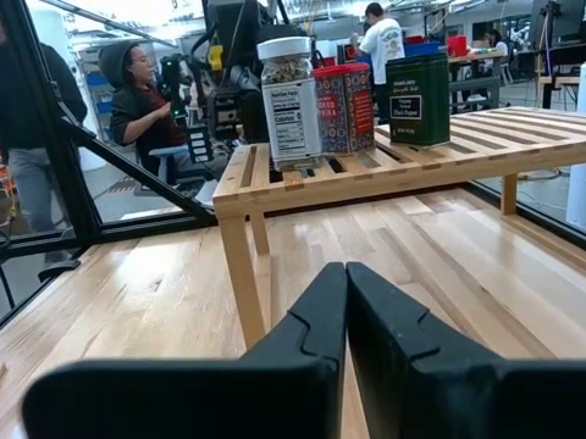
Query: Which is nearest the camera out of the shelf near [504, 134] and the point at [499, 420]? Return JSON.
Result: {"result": "point at [499, 420]"}
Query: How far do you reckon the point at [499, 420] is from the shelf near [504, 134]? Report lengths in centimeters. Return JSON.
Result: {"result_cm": 41.1}
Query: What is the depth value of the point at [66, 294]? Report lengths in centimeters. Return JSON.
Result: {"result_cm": 57.8}
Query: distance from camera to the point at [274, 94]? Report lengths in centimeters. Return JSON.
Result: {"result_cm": 34.6}
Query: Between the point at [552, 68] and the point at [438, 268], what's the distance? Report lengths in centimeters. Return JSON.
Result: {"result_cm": 384.7}
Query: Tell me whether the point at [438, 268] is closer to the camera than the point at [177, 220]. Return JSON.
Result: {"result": true}
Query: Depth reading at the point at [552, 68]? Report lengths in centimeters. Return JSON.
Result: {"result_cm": 338.4}
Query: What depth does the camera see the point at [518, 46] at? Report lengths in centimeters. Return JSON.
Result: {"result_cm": 387.4}
